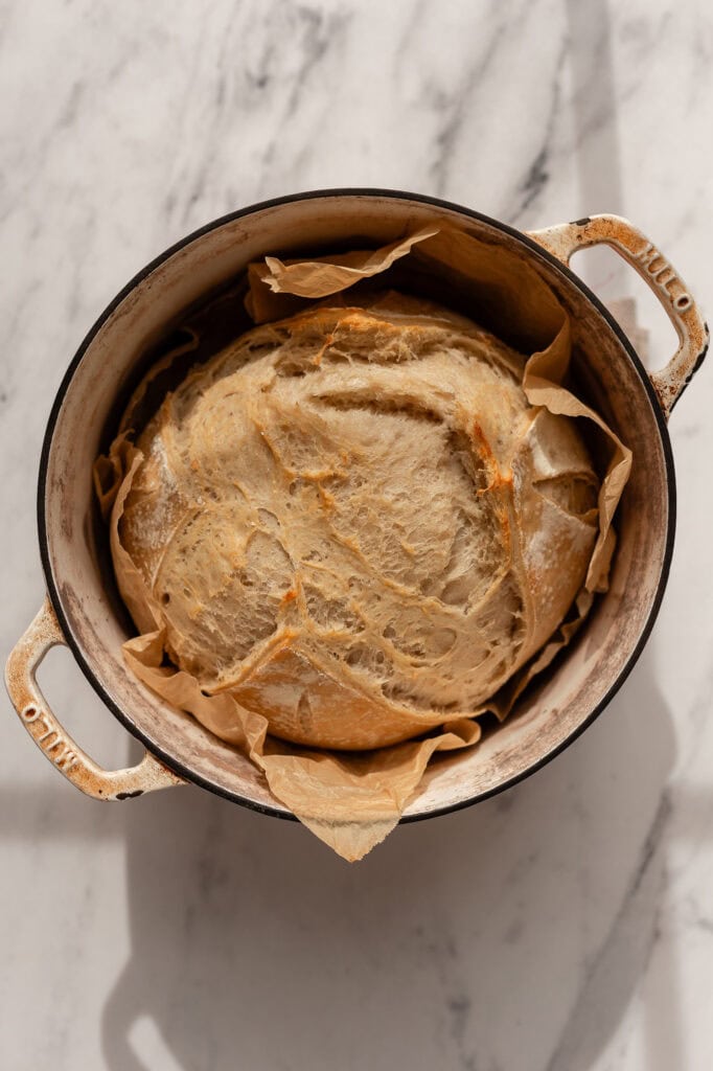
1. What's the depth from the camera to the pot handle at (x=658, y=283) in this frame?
697 mm.
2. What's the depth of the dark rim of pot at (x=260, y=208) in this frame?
698 mm.
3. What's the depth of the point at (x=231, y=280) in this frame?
760 mm.
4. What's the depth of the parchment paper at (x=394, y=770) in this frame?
743 mm.
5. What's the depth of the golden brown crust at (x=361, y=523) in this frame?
713 mm.
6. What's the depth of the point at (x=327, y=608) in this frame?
717 mm.
